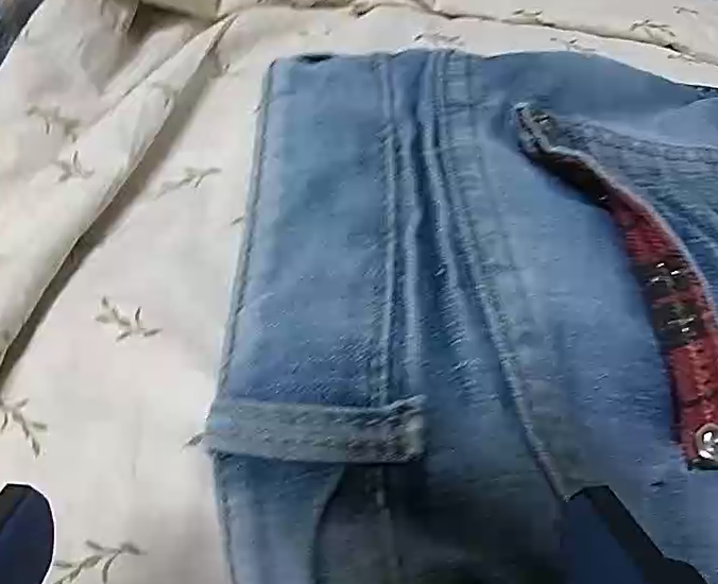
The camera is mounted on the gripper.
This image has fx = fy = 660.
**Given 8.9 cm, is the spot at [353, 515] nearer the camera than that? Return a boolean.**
false

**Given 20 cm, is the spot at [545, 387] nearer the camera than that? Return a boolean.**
true

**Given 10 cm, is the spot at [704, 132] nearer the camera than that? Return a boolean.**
false

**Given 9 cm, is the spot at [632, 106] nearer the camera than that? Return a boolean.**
false

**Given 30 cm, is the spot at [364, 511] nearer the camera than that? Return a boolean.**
true

